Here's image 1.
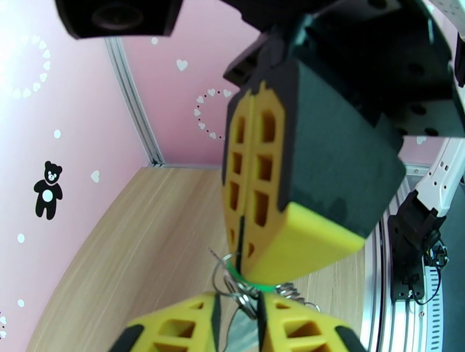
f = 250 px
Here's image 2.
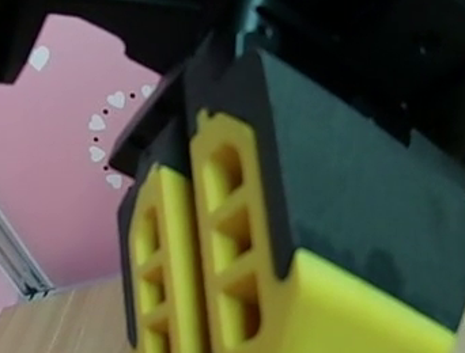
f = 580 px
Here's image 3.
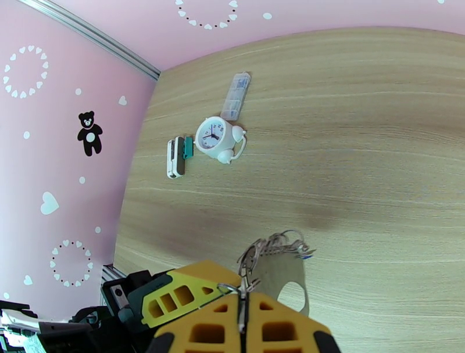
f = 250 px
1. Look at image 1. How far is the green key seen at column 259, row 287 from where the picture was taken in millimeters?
83mm
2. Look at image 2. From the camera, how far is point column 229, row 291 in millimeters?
92mm
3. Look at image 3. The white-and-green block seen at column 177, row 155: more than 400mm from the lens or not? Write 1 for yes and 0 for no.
1
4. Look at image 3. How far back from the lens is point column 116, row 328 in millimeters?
134mm
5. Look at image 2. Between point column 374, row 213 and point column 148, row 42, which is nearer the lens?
point column 374, row 213
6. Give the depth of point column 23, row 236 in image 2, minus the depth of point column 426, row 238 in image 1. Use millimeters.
566mm
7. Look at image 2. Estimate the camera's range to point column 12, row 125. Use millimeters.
750mm
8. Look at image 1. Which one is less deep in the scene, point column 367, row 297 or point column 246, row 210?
point column 246, row 210
